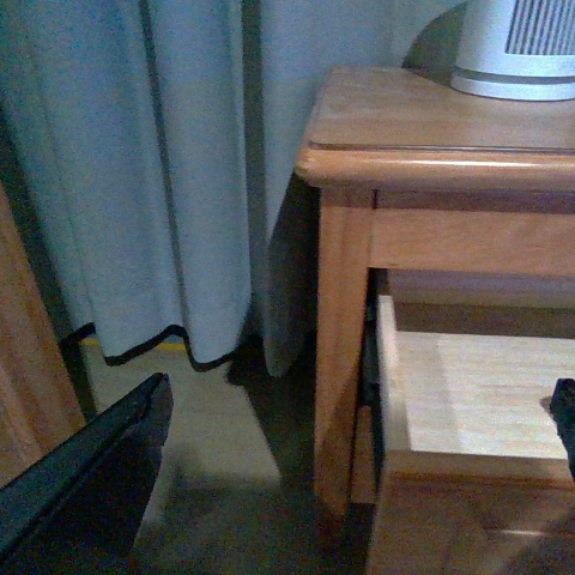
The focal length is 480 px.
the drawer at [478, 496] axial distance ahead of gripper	5.0 cm.
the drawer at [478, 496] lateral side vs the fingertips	Right.
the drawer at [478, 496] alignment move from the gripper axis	Right: 5.7 cm / down: 10.0 cm.
